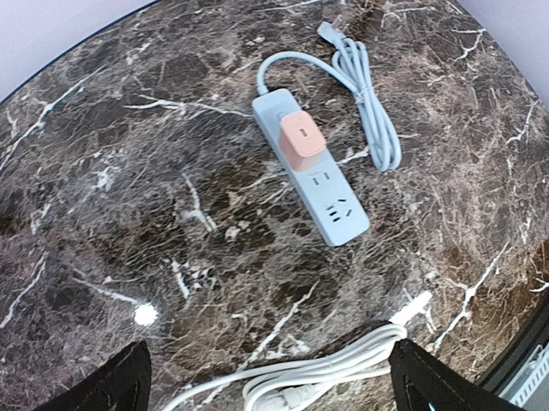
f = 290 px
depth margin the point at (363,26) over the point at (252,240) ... 3 inches.
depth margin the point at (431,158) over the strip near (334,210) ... 2 inches.
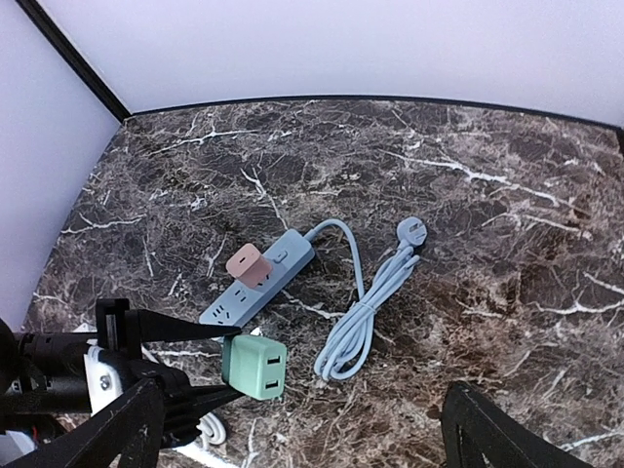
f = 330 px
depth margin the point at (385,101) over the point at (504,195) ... 5 inches.
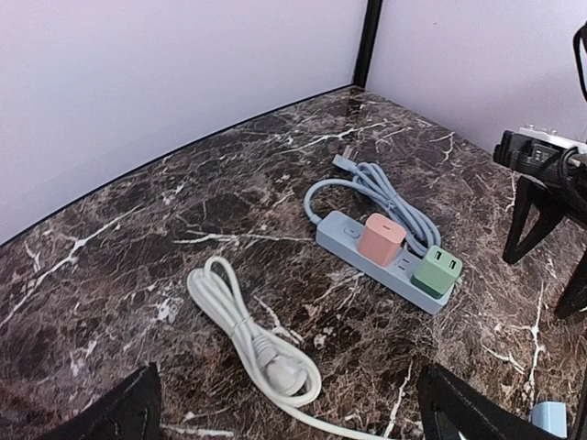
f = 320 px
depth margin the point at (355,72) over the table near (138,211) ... 17 inches.
